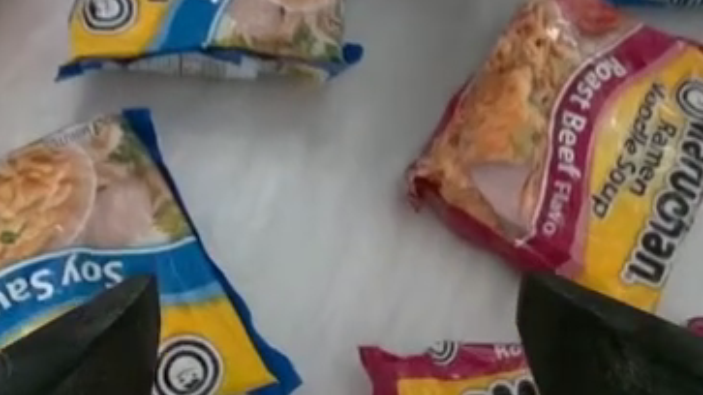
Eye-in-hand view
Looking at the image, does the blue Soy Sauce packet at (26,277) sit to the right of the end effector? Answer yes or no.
No
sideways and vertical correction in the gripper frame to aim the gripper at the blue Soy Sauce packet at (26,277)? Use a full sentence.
Aligning the claw with the blue Soy Sauce packet at (26,277) in gripper coordinates takes 9.1 cm to the left and 3.6 cm down.
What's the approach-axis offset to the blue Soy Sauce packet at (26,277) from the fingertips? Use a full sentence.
In the gripper's forward direction, the gap from the tips to the blue Soy Sauce packet at (26,277) measures 7.9 cm.
